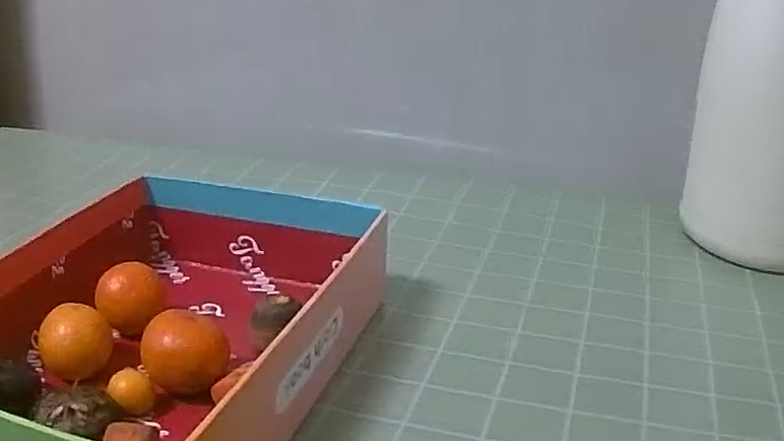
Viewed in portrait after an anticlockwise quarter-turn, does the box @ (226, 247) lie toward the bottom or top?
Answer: bottom
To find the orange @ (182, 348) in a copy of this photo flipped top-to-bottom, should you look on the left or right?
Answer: left
